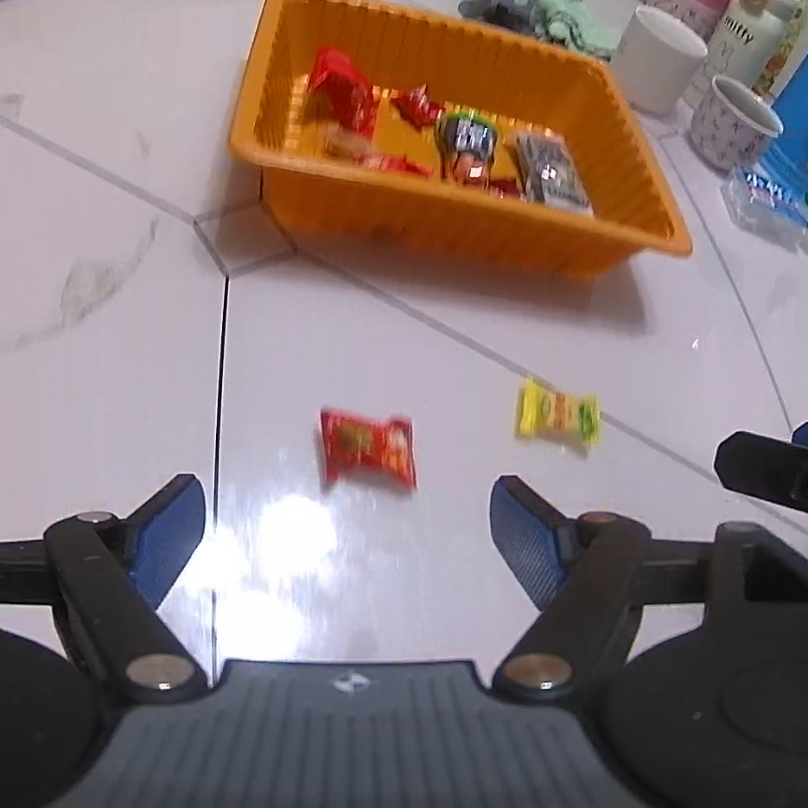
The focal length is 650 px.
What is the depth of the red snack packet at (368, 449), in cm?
29.4
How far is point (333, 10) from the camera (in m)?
0.433
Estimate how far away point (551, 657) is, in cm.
6.2
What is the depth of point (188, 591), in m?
0.249
